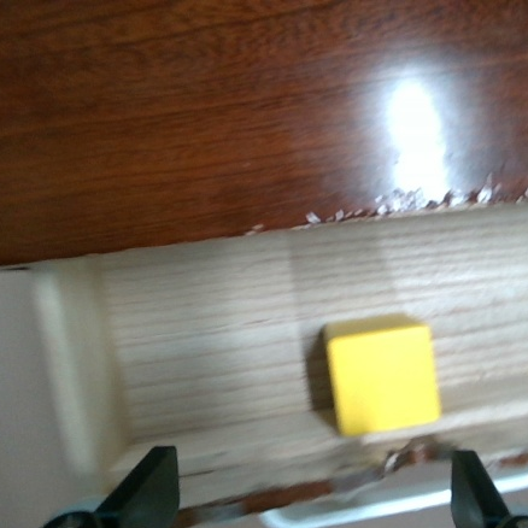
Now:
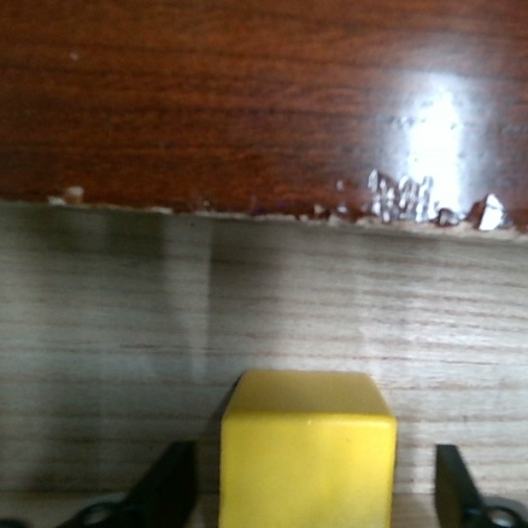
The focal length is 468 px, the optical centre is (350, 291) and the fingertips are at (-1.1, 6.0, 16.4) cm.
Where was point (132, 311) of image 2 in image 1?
[247, 300]
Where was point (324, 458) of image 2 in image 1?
[390, 356]
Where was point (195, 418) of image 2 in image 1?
[298, 362]
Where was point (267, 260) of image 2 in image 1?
[325, 251]
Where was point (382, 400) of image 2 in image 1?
[418, 320]
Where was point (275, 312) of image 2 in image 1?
[337, 283]
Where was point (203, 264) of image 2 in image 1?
[286, 261]
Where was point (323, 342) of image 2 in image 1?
[371, 297]
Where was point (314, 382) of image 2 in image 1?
[372, 320]
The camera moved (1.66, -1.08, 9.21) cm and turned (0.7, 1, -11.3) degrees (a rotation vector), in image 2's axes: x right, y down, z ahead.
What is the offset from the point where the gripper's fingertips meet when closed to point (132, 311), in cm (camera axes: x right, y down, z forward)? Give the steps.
Same point in image 1: (247, 300)
Lens distortion: small
Without the rotation = (247, 300) rotated by (-0.7, -1, 11.3) degrees = (238, 284)
Shift in x = 238 − 132 = 106 px
Pixels from centre = 238 − 350 = -112 px
Depth = (focal length × move right − pixels from centre × move ahead) / shift = (468 × 1.66 − (-112) × 9.21) / 106 = (776.88 − (-1031.52)) / 106 = 1808.4 / 106 = 17.1 cm
Right of the camera = (x − centre x) × depth / focal length = (132 − 350) × 17.1 / 468 = -8.0 cm
Down from the camera = (y − centre y) × depth / focal length = (311 − 291) × 17.1 / 468 = 0.7 cm
Offset = (right, down, depth) − fingertips = (-8.0, 0.7, 17.1) − (-1.1, 6.0, 16.4) = (-6.9, -5.3, 0.7) cm
Between the fingers? no
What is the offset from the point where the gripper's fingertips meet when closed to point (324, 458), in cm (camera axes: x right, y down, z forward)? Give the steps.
Same point in image 1: (390, 356)
Lens distortion: small
Without the rotation = (390, 356) rotated by (-0.7, -1, 11.3) degrees = (368, 368)
Shift in y = 368 − 458 = -90 px
Pixels from centre = 368 − 291 = 77 px
Depth = (focal length × move down − pixels from centre × move ahead) / shift = (468 × (-1.08) − 77 × 9.21) / (-90) = (-505.44 − 709.17) / (-90) = -1214.61 / (-90) = 13.5 cm
Right of the camera = (x − centre x) × depth / focal length = (324 − 350) × 13.5 / 468 = -0.8 cm
Down from the camera = (y − centre y) × depth / focal length = (458 − 291) × 13.5 / 468 = 4.8 cm
Offset = (right, down, depth) − fingertips = (-0.8, 4.8, 13.5) − (-1.1, 6.0, 16.4) = (0.3, -1.2, -2.9) cm
Between the fingers? maybe
